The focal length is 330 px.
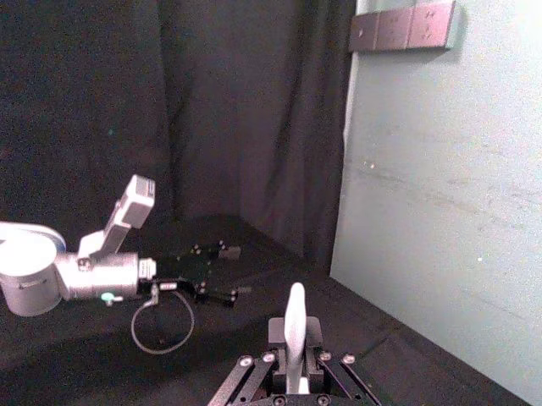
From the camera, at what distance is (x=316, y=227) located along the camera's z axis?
102.9 centimetres

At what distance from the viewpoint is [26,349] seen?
47.3cm

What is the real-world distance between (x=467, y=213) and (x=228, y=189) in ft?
1.985

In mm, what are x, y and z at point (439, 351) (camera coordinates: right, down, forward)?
(260, 228, 508)

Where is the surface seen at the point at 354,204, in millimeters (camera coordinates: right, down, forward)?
(249, 2, 990)

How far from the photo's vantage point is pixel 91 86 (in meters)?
0.695

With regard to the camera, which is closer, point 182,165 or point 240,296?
point 240,296

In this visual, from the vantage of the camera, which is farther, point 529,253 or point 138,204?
point 529,253

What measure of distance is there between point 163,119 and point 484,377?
779 mm

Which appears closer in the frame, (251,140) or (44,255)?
(44,255)

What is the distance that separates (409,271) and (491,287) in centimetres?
19.3

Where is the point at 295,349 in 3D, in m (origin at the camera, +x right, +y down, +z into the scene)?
(0.011, 0.062, 0.141)

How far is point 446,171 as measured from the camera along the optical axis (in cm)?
76.2

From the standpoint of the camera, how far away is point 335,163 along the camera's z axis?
96.1 centimetres

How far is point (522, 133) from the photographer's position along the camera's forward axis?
0.638 metres

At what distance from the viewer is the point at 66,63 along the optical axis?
26.05 inches

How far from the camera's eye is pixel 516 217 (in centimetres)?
66.7

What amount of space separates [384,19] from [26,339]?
938 millimetres

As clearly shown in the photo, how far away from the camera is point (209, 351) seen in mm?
490

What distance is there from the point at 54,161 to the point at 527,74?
3.163 ft

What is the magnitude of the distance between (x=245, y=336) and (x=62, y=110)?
1.927 ft

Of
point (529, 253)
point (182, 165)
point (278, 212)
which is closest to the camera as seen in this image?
point (529, 253)

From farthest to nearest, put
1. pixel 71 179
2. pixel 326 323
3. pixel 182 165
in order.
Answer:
pixel 182 165 → pixel 71 179 → pixel 326 323
